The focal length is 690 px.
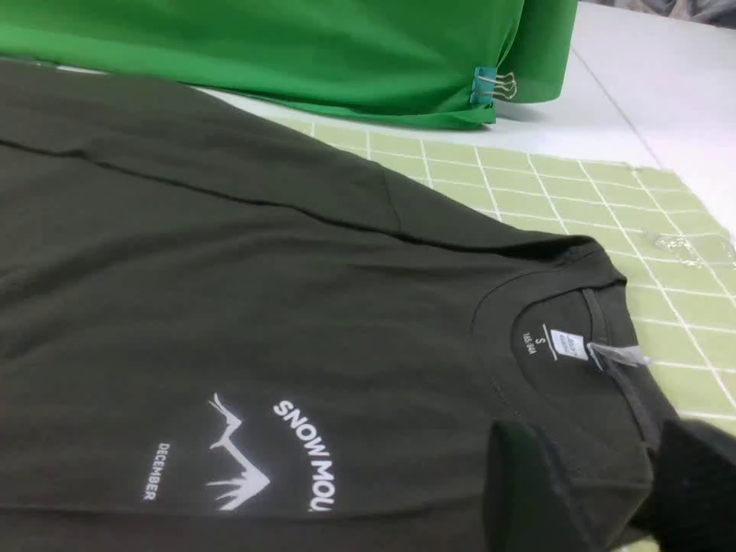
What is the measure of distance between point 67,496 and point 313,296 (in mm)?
177

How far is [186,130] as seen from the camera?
1.791 feet

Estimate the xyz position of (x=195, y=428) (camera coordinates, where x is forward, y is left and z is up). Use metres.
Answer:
(0.303, 0.075, -0.067)

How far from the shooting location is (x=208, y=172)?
0.500 m

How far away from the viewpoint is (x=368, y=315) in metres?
0.396

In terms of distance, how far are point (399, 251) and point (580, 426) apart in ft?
0.549

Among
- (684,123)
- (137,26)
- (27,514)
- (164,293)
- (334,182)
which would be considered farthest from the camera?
(684,123)

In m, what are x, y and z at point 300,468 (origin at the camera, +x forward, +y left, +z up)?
(0.295, 0.029, -0.082)

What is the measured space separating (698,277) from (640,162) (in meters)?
0.200

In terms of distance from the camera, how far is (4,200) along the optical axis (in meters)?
0.418

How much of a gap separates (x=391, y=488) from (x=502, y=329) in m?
0.145

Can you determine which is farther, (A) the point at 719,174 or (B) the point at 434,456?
(A) the point at 719,174

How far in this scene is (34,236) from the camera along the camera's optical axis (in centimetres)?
39.4

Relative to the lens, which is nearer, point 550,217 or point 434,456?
point 434,456

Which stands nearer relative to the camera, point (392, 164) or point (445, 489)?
point (445, 489)

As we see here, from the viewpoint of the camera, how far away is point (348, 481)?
0.294 metres

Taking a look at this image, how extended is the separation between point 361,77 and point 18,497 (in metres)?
0.494

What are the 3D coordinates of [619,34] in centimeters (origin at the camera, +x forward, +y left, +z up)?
(113.3, -40.0, 38.4)

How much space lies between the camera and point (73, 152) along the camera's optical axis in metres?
0.483

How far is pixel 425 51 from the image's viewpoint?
0.641 meters

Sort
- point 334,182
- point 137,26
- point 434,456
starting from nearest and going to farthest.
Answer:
point 434,456, point 334,182, point 137,26

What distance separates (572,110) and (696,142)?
135 mm

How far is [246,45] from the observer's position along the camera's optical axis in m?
0.637
